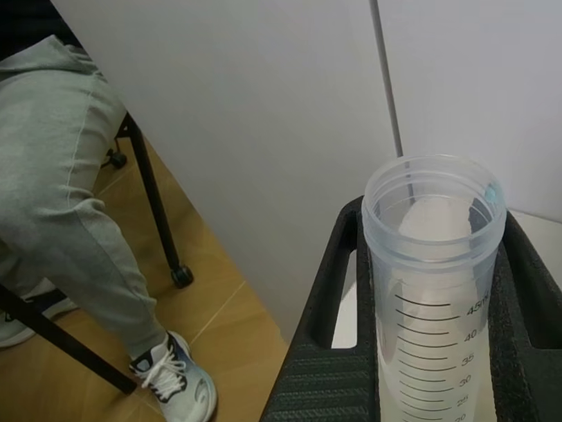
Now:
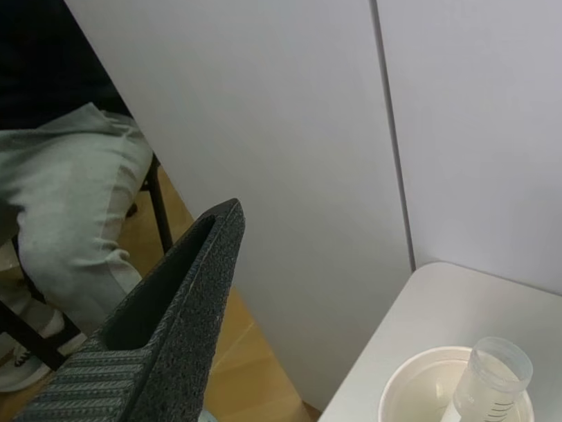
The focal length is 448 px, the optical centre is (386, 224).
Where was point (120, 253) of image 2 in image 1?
[92, 202]
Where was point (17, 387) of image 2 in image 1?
[7, 342]
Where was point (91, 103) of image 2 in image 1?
[52, 36]
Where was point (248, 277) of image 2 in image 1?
[225, 225]
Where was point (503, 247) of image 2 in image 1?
[515, 169]
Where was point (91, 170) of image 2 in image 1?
[55, 110]
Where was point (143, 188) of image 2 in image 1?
[121, 134]
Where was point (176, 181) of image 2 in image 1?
[130, 111]
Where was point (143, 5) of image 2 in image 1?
out of view
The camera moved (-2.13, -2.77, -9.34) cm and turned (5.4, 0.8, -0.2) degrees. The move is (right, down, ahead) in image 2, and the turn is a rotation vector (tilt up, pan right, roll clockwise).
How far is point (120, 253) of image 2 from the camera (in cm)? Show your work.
Same point in image 1: (92, 202)
Lens distortion: small
With the camera's turn undone = (92, 202) rotated by (-5.4, -0.8, 0.2) degrees = (83, 243)
Disparity in x = 83 − 120 = -37 px
Pixels from centre = 83 − 386 = -303 px
Depth = (focal length × move right − pixels from centre × move ahead) ÷ disparity = (448 × (-2.13) − (-303) × (-9.34)) ÷ (-37) = (-954.24 − 2830.02) ÷ (-37) = -3784.26 ÷ (-37) = 102.3 cm
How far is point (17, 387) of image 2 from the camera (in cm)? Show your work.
Same point in image 1: (7, 342)
Lens distortion: small
With the camera's turn undone = (7, 342) rotated by (-5.4, -0.8, 0.2) degrees = (-16, 389)
Disparity in x = -16 − 17 = -33 px
Pixels from centre = -16 − 386 = -402 px
Depth = (focal length × move right − pixels from centre × move ahead) ÷ disparity = (448 × (-2.13) − (-402) × (-9.34)) ÷ (-33) = (-954.24 − 3754.68) ÷ (-33) = -4708.92 ÷ (-33) = 142.7 cm
